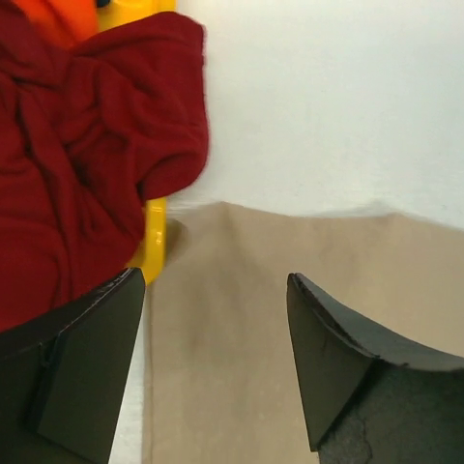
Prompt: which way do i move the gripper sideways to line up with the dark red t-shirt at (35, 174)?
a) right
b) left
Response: b) left

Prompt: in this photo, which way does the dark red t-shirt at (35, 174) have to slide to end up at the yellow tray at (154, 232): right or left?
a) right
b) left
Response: a) right

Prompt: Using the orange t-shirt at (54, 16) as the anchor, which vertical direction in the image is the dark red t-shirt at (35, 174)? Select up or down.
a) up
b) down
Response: b) down

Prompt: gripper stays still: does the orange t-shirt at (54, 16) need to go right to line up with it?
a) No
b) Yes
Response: b) Yes

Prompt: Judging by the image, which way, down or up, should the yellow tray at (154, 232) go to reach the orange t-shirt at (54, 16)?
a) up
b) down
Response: a) up

